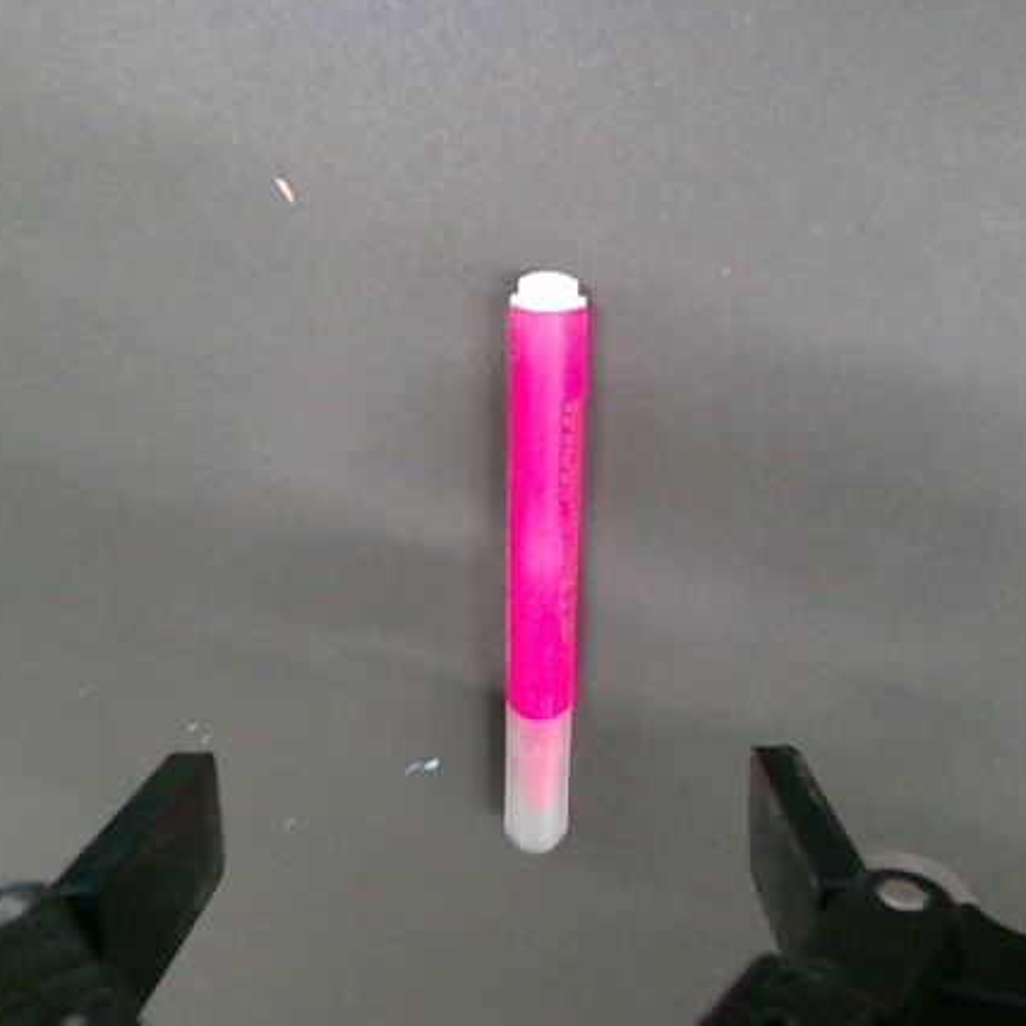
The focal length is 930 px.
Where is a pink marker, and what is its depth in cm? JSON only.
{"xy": [547, 317], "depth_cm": 18.2}
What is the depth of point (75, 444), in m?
0.20
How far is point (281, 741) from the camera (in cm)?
22.4
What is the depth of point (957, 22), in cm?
17.3
